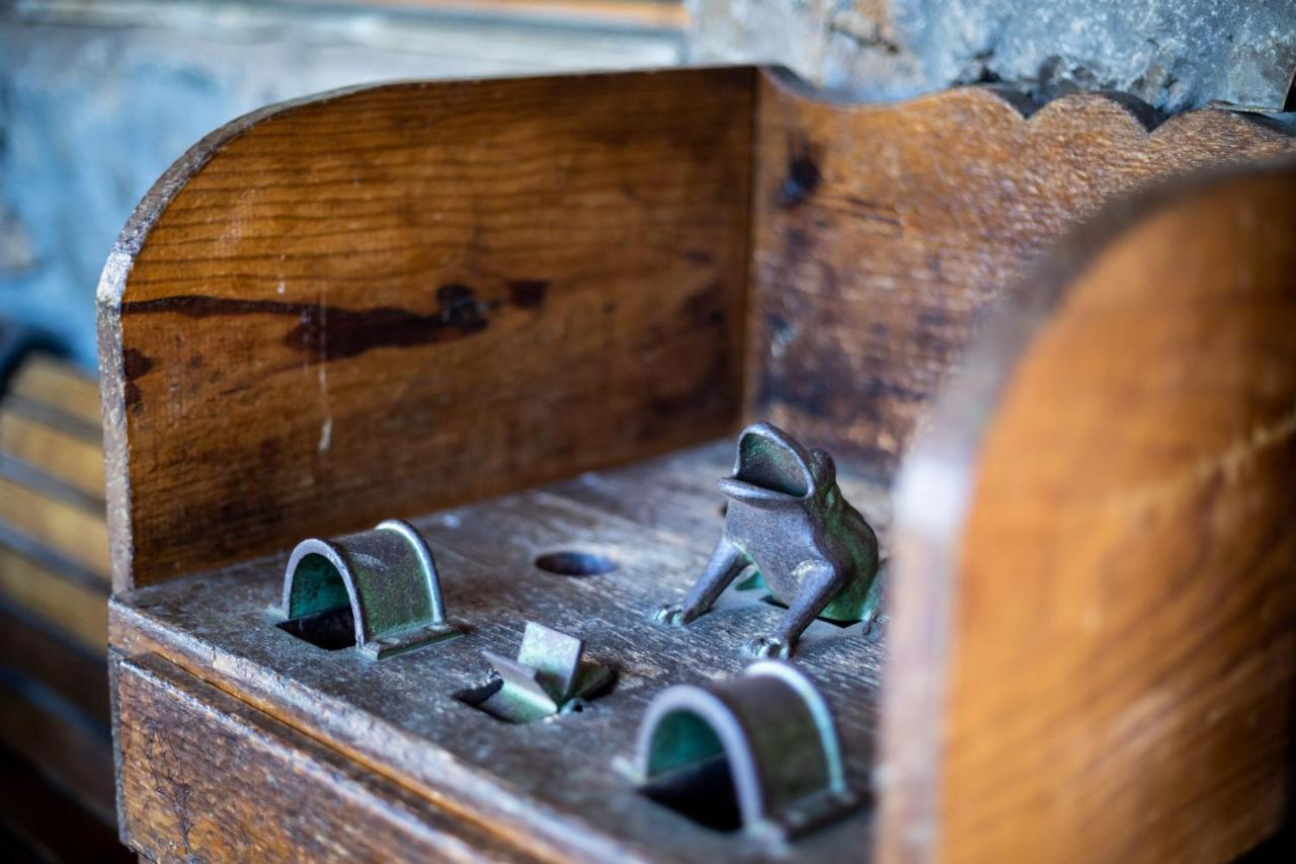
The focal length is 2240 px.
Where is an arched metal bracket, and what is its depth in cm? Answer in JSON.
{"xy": [749, 749], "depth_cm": 89.8}
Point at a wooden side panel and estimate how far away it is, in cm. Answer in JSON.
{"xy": [421, 308], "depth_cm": 125.7}
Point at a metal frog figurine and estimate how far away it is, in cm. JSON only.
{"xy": [790, 540], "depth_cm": 107.1}
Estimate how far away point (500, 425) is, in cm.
131.8
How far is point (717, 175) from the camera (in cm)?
140.2
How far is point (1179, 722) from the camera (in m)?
0.917
